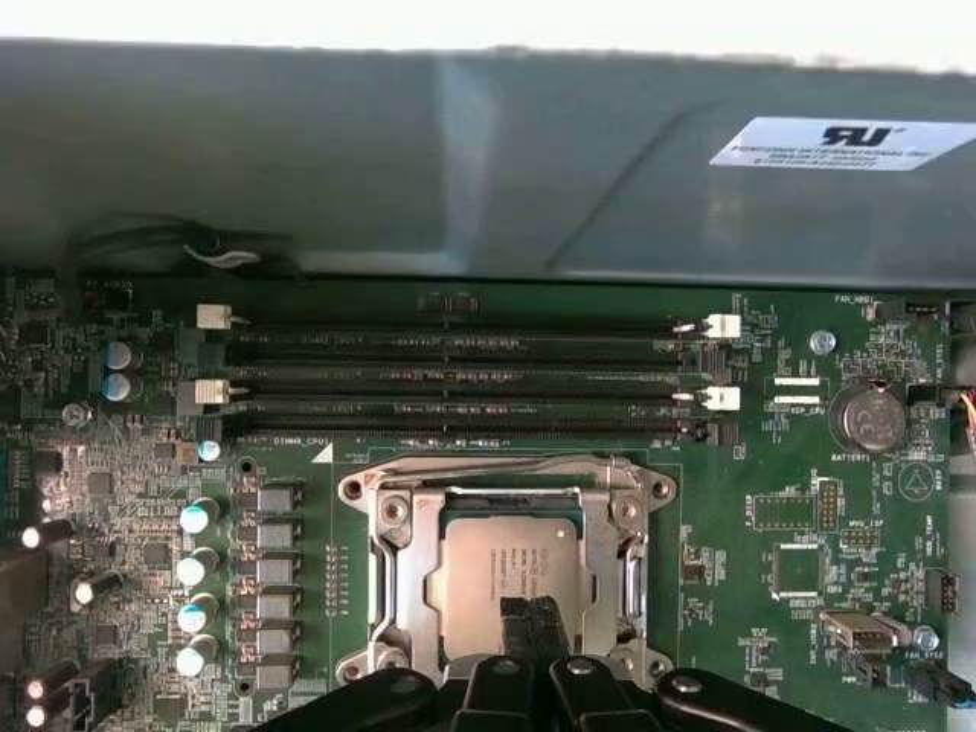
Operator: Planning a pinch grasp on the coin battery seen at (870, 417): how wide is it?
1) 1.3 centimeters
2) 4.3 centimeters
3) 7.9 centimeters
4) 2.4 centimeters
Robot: 4
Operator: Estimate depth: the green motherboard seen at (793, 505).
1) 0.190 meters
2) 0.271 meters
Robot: 1
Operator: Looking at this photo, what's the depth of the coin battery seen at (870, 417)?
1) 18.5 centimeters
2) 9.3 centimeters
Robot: 1
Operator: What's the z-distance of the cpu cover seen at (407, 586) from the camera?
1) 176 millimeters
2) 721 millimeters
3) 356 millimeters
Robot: 1
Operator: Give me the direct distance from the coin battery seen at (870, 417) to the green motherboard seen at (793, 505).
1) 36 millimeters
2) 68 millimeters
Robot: 1
